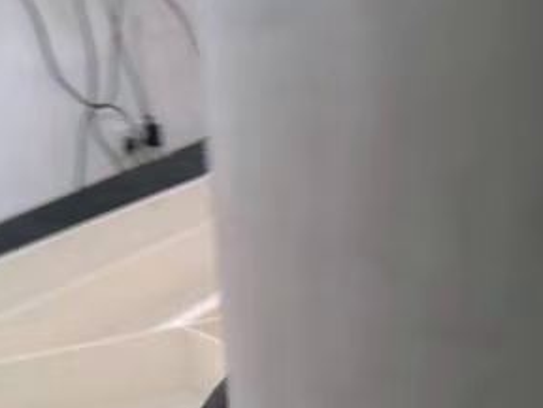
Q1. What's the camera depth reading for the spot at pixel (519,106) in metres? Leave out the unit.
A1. 0.04

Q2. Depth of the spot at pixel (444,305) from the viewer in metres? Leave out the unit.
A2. 0.05

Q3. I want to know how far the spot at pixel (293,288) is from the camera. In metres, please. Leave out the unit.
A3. 0.05

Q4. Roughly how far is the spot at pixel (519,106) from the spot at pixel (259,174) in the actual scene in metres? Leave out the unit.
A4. 0.02

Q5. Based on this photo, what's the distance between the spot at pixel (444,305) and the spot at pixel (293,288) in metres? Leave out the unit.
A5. 0.01

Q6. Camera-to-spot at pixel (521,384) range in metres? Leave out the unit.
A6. 0.05

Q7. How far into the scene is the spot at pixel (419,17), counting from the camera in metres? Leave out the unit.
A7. 0.04

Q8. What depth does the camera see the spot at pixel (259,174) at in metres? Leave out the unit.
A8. 0.05

